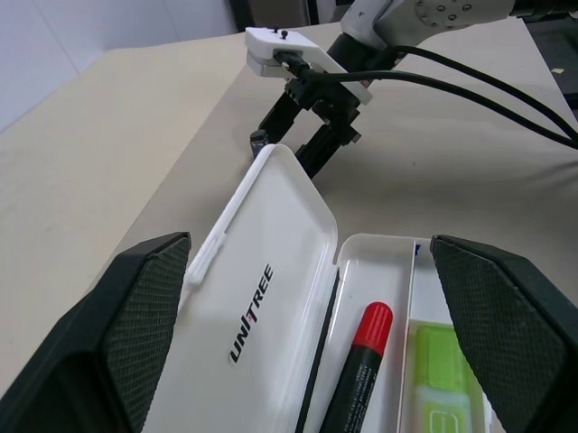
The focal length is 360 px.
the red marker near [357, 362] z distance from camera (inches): 7.5
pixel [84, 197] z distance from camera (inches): 15.2
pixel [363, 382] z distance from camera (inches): 7.2
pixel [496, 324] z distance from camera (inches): 2.8
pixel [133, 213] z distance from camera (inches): 13.8
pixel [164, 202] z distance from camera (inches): 13.9
